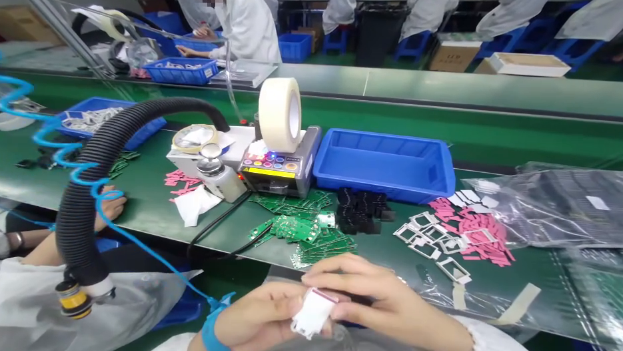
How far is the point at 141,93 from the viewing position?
980 millimetres

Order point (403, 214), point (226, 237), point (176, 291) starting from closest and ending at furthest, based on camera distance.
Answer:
point (403, 214) → point (226, 237) → point (176, 291)

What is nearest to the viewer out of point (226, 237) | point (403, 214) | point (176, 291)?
point (403, 214)

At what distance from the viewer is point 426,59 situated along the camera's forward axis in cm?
350.9

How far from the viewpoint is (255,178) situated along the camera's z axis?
1.184 feet

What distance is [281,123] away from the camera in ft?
0.832

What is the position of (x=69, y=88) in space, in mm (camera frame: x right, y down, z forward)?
(-1212, -580, 928)

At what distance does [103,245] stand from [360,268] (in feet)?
2.758

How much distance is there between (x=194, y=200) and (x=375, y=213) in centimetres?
35.8

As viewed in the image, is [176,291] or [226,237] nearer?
[226,237]

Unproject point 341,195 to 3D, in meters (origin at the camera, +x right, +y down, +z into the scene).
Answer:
(0.058, 0.053, 0.423)

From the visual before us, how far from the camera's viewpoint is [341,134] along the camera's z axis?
49.3 cm

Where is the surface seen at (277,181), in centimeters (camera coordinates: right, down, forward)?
(-5.8, 1.4, 35.1)

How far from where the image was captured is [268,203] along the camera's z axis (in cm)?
40.4

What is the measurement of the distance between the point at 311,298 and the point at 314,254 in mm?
154

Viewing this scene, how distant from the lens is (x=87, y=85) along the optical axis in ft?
2.941

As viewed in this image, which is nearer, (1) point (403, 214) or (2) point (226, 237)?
(1) point (403, 214)

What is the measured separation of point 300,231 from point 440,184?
0.284 metres

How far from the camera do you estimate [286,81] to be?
261 millimetres

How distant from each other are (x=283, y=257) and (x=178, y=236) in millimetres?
207

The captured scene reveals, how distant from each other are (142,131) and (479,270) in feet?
2.784

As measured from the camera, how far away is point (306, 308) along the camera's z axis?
185mm
